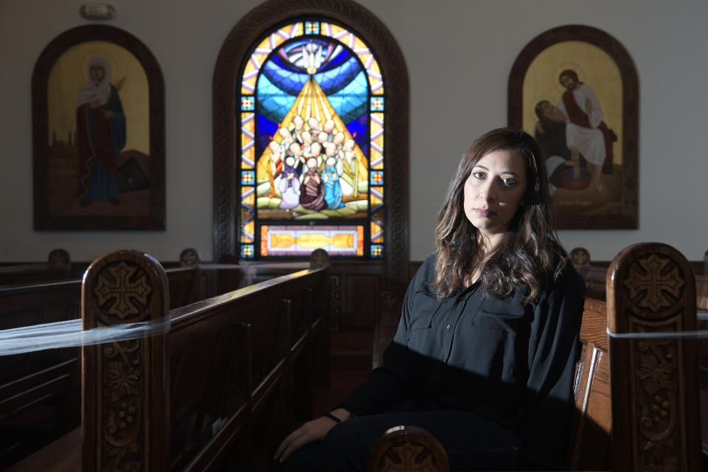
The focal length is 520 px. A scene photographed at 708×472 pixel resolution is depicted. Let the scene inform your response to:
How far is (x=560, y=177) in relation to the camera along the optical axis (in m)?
5.96

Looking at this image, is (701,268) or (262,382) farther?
(701,268)

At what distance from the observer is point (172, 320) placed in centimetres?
130

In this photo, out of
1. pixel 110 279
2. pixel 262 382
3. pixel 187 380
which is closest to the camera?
pixel 110 279

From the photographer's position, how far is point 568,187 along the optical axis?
5949 millimetres

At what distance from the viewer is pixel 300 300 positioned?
12.0 ft

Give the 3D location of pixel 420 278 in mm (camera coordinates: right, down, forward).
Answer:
(227, 144, 1771)

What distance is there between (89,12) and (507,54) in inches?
186

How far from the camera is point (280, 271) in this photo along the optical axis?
5715mm

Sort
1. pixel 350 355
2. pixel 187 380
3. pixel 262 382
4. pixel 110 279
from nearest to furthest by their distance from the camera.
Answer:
pixel 110 279
pixel 187 380
pixel 262 382
pixel 350 355

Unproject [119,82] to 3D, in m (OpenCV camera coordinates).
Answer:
(-2.68, -1.75, 5.94)

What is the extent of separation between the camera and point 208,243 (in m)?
5.97

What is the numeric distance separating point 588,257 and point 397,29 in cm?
326

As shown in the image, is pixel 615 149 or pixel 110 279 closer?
pixel 110 279

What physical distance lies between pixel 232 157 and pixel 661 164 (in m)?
4.88

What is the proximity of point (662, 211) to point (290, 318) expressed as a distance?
492cm

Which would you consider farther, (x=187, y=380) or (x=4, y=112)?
(x=4, y=112)

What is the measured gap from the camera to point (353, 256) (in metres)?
6.03

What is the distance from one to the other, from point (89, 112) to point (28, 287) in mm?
4040

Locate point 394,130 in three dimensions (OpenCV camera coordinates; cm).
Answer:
(47, -120, 592)

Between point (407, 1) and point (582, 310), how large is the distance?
17.6 ft

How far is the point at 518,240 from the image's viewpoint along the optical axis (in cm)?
155

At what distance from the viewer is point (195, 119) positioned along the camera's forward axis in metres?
5.94
